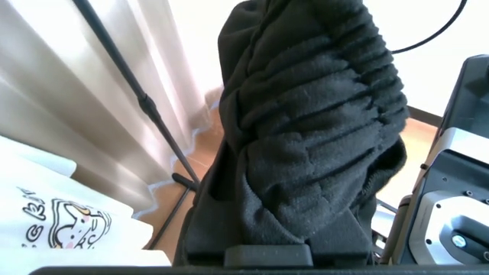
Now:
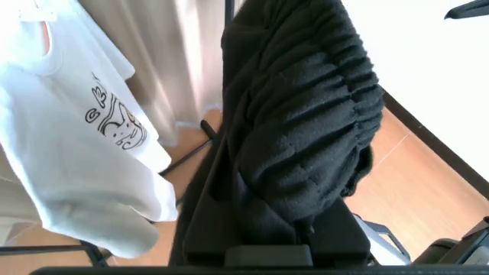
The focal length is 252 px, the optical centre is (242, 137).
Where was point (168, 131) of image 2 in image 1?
[142, 199]
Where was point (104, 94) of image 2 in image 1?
[41, 206]
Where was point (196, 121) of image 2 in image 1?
[167, 177]
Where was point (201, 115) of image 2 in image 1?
[169, 170]
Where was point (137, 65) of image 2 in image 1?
[78, 158]
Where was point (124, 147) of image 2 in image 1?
[90, 242]
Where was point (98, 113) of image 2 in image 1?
[40, 227]
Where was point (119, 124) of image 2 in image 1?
[72, 225]
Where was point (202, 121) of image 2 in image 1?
[174, 175]
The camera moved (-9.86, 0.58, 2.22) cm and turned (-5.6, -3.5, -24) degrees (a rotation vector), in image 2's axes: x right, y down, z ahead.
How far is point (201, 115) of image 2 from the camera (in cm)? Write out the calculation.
Match in image 1: (169, 170)
Lens distortion: small
Without the rotation = (169, 170) rotated by (5.6, 3.5, 24) degrees = (183, 117)
Disparity in x = 183 - 201 = -18 px
Pixels from centre = 183 - 242 = -59 px
Depth = (focal length × move right - pixels from centre × move ahead) / disparity = (252 × (-9.86) - (-59) × 2.22) / (-18) = (-2484.72 - (-130.98)) / (-18) = -2353.74 / (-18) = 130.8 cm
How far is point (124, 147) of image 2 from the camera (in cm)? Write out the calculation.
Match in image 1: (90, 242)
Lens distortion: small
Without the rotation = (90, 242) rotated by (5.6, 3.5, 24) degrees = (90, 149)
Disparity in x = 90 - 124 = -34 px
Pixels from centre = 90 - 242 = -152 px
Depth = (focal length × move right - pixels from centre × move ahead) / disparity = (252 × (-9.86) - (-152) × 2.22) / (-34) = (-2484.72 - (-337.44)) / (-34) = -2147.28 / (-34) = 63.2 cm
